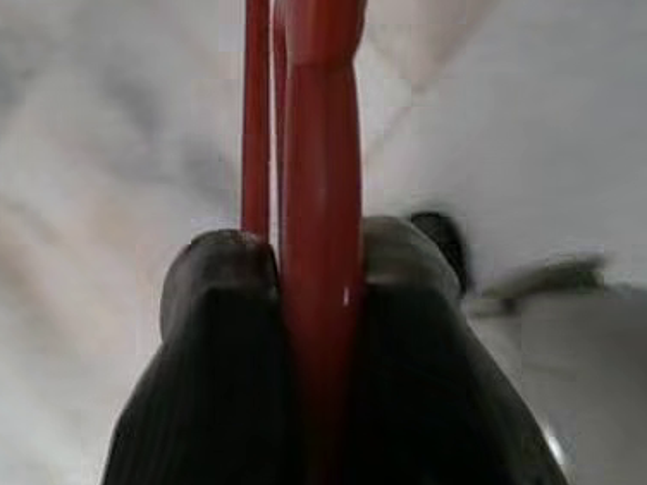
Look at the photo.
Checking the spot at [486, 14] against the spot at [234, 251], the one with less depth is the spot at [234, 251].
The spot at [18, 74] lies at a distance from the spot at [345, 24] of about 63.5 cm.
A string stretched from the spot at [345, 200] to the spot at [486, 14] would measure 57.4 cm.
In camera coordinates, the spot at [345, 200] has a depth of 7.0 cm.
